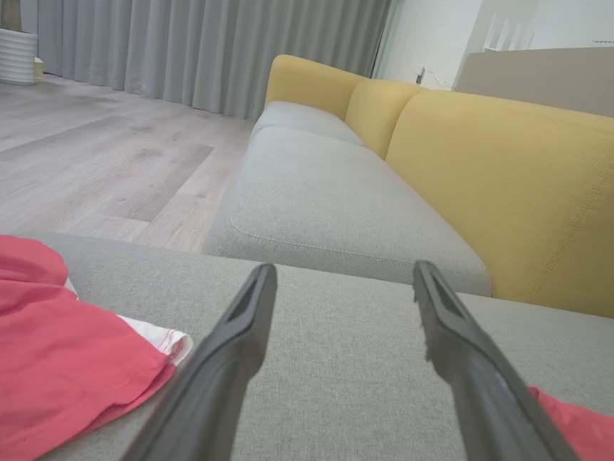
The spot at pixel (311, 423) has a depth from the camera of twenty-three centimetres.
The spot at pixel (580, 297) has a depth from the camera of sixty-one centimetres.
The spot at pixel (16, 7) has a depth from the camera of two hundred fifty-nine centimetres.
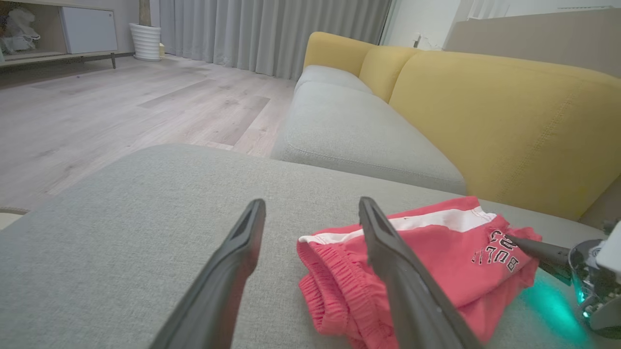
The spot at pixel (448, 21) has a depth from the camera of one hundred fifty-seven centimetres.
The spot at pixel (268, 79) has a depth from the camera of three hundred seventeen centimetres.
The spot at pixel (87, 74) has a depth from the camera of one hundred eighty-one centimetres.
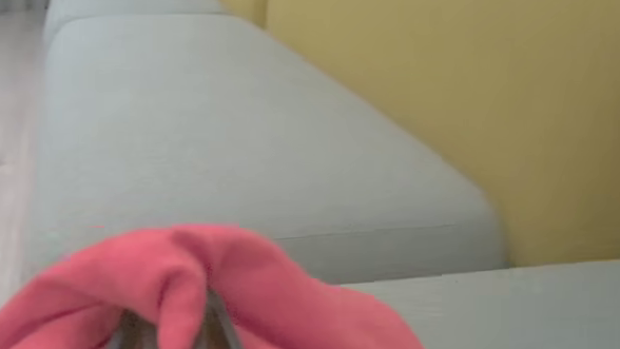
The spot at pixel (509, 335) has a depth from the camera of forty centimetres.
The spot at pixel (596, 68) has a depth from the camera of sixty-three centimetres.
The spot at pixel (6, 234) has a depth from the camera of one hundred centimetres.
